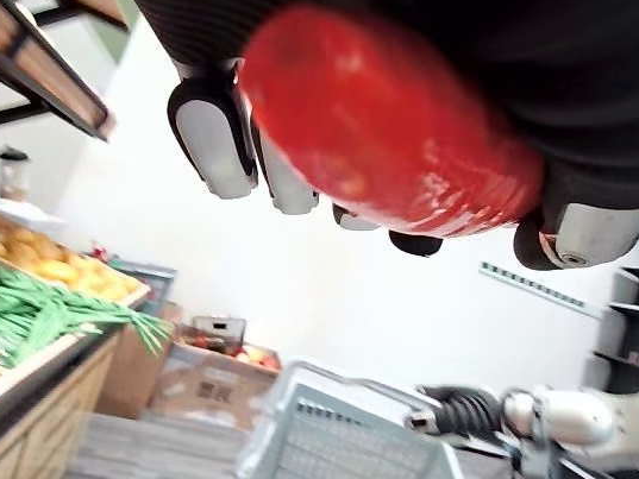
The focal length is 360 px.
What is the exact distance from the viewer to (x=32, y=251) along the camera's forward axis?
93.4 cm

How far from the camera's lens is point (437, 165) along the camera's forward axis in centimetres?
6.0

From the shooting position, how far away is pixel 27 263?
2.954 ft

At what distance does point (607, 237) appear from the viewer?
0.076 meters

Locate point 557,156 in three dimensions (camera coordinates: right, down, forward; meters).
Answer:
(0.043, -0.015, 0.064)

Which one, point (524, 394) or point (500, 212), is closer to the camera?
point (500, 212)

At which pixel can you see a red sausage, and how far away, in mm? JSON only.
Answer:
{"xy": [392, 126], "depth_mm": 55}

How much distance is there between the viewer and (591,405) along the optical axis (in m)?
0.350

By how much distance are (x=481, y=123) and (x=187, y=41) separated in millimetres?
59

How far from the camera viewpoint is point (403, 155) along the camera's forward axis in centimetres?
5.8

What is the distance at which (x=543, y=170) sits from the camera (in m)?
0.073

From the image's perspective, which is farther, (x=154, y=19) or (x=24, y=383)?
(x=24, y=383)

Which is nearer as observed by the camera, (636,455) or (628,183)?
(628,183)

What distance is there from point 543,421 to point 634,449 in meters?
0.077

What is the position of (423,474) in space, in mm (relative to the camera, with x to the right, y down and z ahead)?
(172, 392, 569)

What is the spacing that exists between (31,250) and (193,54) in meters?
1.101

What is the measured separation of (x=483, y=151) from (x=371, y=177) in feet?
0.067

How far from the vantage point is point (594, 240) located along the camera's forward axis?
3.06 inches
